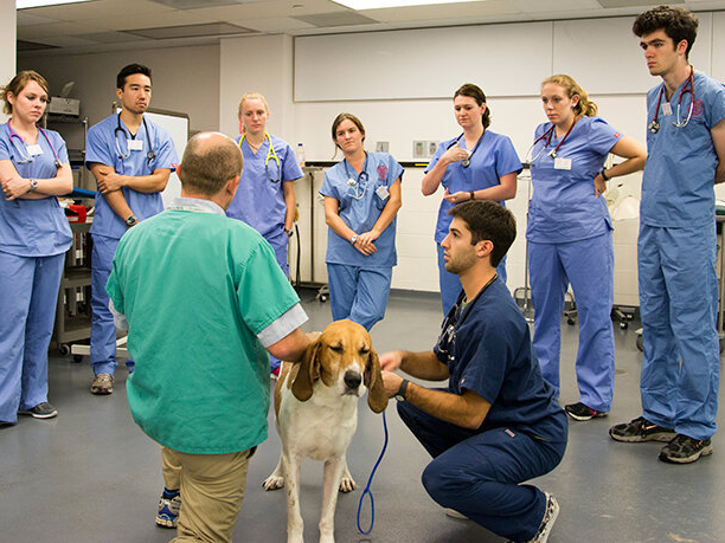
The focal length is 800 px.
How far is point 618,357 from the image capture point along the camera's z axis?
5.25 meters

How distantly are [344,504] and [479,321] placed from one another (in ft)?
2.95

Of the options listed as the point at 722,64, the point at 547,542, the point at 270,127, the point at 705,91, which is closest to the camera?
the point at 547,542

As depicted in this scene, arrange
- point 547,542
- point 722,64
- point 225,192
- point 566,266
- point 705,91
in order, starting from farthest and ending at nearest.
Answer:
point 722,64
point 566,266
point 705,91
point 547,542
point 225,192

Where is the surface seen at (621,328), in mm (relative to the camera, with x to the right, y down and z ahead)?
(1987, 437, 6251)

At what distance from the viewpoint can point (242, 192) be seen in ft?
13.8

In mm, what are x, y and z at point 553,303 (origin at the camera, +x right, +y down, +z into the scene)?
(908, 152, 3853)

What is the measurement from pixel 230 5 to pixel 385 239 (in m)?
3.45

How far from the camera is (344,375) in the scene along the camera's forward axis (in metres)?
2.10

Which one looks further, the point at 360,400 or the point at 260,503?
the point at 360,400

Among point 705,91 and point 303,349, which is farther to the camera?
point 705,91

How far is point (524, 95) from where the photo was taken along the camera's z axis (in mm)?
7058

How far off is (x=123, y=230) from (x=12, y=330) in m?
0.85

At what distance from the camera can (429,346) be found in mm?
5502

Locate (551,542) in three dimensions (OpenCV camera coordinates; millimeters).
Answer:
(582, 837, 2500)

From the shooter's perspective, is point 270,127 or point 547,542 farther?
point 270,127

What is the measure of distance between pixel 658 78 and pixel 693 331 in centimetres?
397

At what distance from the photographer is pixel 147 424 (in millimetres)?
1985

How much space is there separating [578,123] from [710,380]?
1.29 m

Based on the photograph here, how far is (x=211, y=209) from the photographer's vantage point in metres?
2.00

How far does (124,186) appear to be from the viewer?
4.08m

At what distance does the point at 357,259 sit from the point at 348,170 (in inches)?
18.8

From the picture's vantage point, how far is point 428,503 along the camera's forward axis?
9.20 ft
